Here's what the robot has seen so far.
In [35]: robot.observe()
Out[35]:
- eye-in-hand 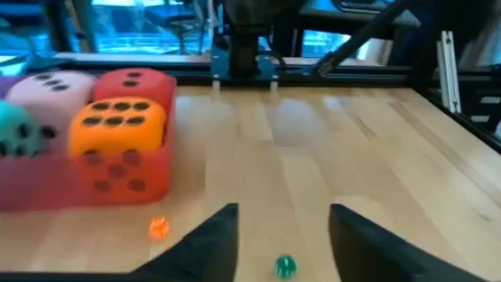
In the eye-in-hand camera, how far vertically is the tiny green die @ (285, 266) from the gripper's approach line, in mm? Down: 107 millimetres.
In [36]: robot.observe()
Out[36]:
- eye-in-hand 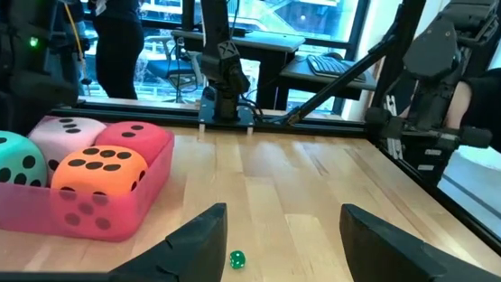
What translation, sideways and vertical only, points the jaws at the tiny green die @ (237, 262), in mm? Left: 30 millimetres / down: 155 millimetres.
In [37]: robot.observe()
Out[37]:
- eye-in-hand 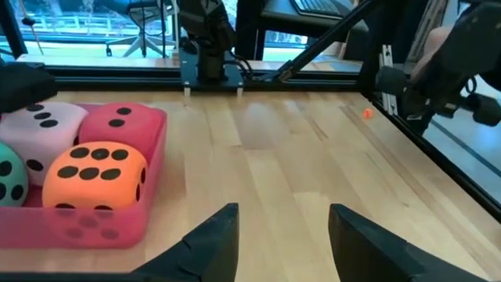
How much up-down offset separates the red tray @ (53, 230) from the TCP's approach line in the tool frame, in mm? Down: 96 millimetres.
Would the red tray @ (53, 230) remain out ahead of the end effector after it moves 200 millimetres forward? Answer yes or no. No.
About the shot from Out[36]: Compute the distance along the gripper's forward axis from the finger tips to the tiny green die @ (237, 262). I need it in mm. 169 millimetres.
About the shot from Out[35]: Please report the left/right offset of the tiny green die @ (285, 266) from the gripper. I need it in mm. Right: 16 millimetres.
